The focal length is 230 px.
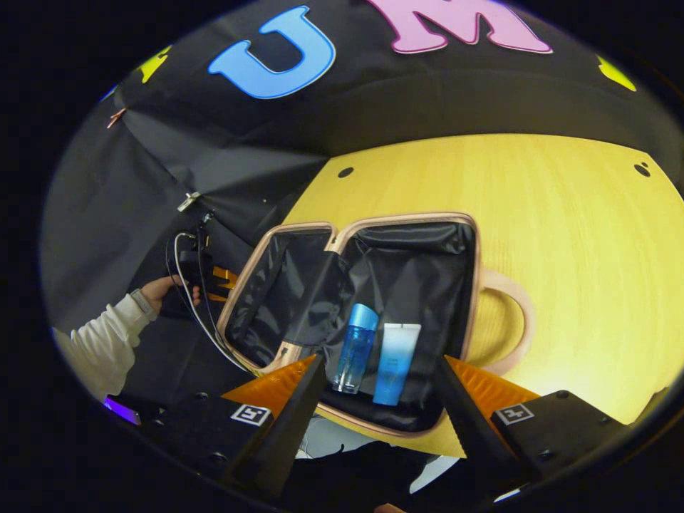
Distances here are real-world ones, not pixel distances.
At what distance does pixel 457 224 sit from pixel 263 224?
751 mm

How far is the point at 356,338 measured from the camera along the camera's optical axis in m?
0.288

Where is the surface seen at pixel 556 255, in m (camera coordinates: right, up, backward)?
(0.313, 0.005, -0.228)

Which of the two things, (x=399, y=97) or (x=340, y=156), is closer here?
(x=399, y=97)

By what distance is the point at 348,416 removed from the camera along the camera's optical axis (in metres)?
0.203

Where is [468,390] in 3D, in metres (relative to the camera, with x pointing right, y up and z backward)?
(0.061, -0.077, -0.083)

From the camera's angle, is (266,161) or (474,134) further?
(266,161)

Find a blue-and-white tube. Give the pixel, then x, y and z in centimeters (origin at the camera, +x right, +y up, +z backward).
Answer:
(396,363), at (6.4, -15.2, -25.0)

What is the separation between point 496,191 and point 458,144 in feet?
0.767

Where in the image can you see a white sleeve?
(102, 335)

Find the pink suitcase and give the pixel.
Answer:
(465, 285)

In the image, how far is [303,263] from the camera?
0.445m

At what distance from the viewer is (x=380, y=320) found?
315 millimetres

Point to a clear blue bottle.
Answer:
(355, 349)

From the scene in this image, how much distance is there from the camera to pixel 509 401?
0.204ft

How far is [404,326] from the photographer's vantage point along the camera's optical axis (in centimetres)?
28.5

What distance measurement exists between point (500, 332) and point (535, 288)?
87 mm

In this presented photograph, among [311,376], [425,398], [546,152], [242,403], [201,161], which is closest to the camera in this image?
[242,403]

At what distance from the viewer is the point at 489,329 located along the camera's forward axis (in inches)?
9.47

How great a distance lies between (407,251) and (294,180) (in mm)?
627

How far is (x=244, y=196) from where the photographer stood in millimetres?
770

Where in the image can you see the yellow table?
(593, 249)
